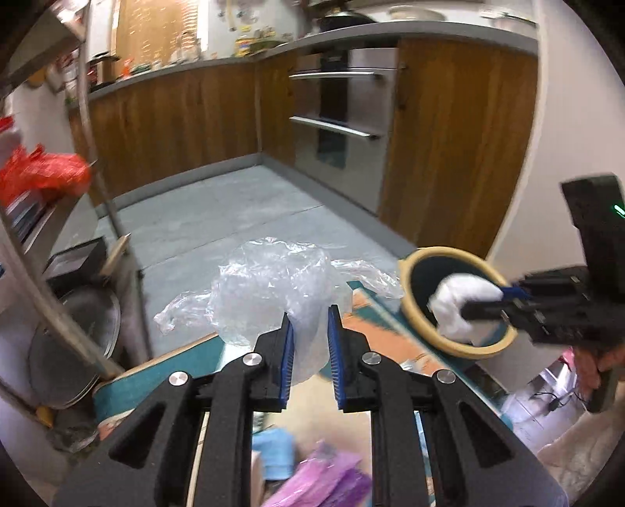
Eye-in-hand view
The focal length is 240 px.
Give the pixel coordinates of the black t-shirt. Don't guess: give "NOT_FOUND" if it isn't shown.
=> NOT_FOUND
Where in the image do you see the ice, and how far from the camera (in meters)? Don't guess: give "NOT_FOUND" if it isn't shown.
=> NOT_FOUND
